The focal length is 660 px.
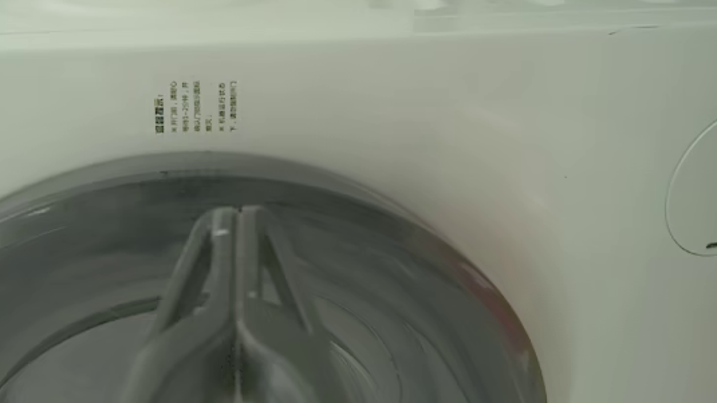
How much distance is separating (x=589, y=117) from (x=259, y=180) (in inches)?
9.08

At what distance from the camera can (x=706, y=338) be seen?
22.52 inches

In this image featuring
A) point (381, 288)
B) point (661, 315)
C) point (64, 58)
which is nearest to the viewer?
point (64, 58)

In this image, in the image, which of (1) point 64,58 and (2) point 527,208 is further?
(2) point 527,208

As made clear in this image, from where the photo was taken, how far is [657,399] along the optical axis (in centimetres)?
58.2

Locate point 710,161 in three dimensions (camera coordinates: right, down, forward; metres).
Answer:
(0.249, -0.029, 0.506)

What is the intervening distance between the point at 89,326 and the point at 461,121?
275 millimetres

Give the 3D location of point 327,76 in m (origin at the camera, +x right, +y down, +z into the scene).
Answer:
(-0.020, -0.076, 0.401)

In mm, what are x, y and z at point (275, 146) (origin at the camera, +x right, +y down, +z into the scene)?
(-52, -35, 405)

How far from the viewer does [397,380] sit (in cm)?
47.6

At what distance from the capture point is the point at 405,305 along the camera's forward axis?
44.3 centimetres

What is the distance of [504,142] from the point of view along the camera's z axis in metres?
0.45

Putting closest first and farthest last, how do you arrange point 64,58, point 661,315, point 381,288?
point 64,58 < point 381,288 < point 661,315

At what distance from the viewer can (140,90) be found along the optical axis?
0.37 m

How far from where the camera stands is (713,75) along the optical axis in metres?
0.48

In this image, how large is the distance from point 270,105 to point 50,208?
142mm

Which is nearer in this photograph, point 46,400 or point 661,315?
point 46,400

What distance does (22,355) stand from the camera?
1.320ft

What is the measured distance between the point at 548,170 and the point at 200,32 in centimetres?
25.0

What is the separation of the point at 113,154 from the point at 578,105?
30.3cm

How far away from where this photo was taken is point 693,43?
467 millimetres

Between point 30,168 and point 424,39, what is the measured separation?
249 mm
